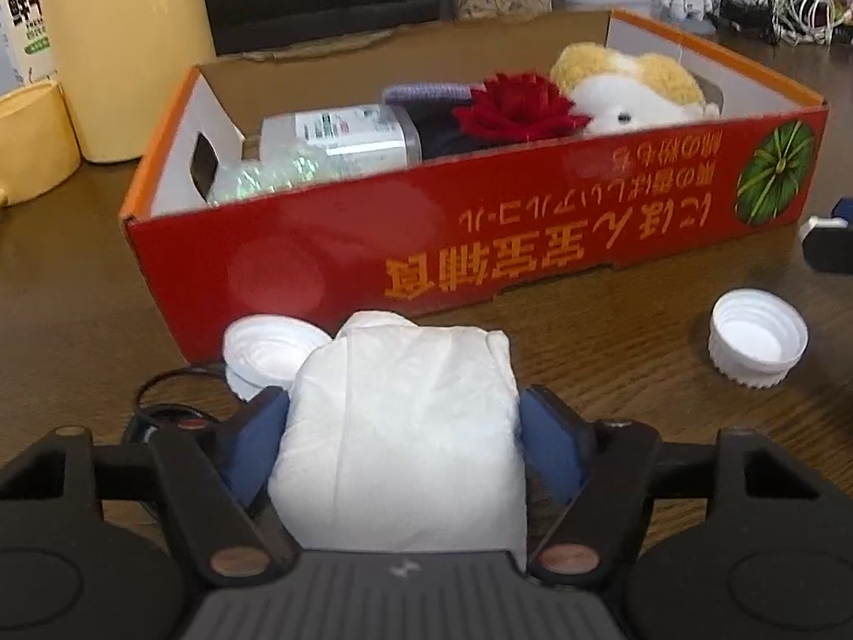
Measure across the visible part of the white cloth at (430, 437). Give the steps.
True span ≈ 5.8 cm
Edges: (285, 426), (519, 444)
Span in the image = sqrt((519 - 285)^2 + (444 - 426)^2) = 235 px
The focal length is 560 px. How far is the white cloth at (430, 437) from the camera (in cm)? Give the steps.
Distance = focal length * true span / span in the image = 560 * 5.8 / 235 = 13.8 cm
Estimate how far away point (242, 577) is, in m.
0.056
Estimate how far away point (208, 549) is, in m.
0.061
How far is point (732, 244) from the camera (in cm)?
25.3
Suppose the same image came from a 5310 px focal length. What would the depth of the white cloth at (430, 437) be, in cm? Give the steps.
Distance = focal length * true span / span in the image = 5310 * 5.8 / 235 = 131.1 cm
